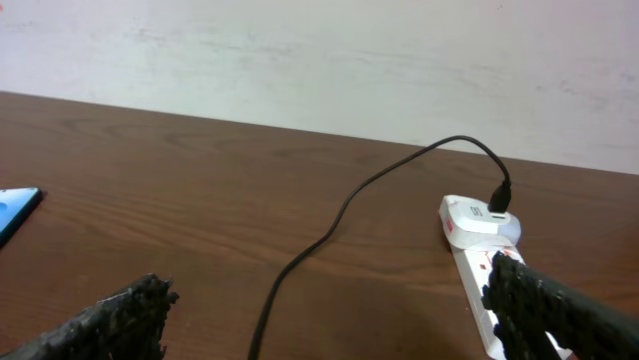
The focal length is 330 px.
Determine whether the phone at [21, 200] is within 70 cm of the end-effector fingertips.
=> yes
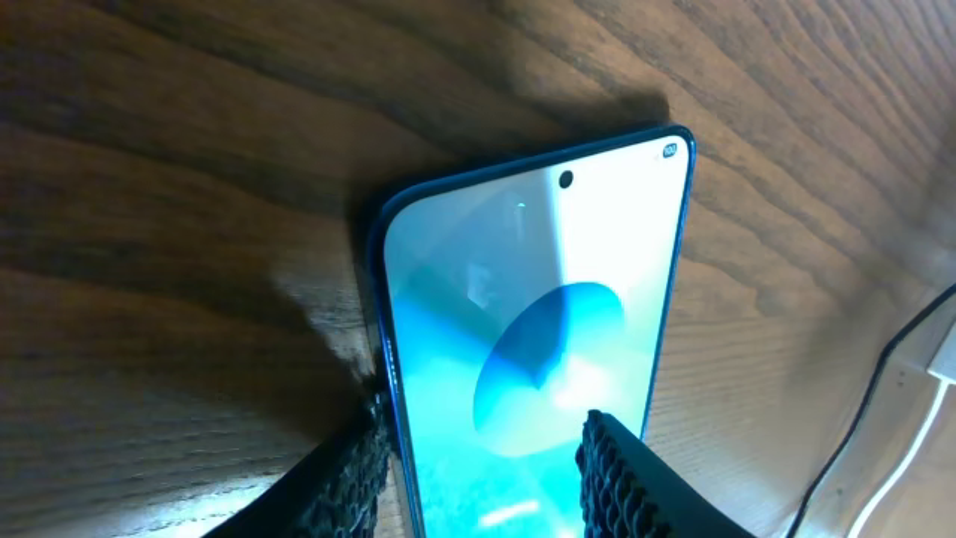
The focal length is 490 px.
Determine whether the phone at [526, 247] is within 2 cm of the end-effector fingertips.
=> no
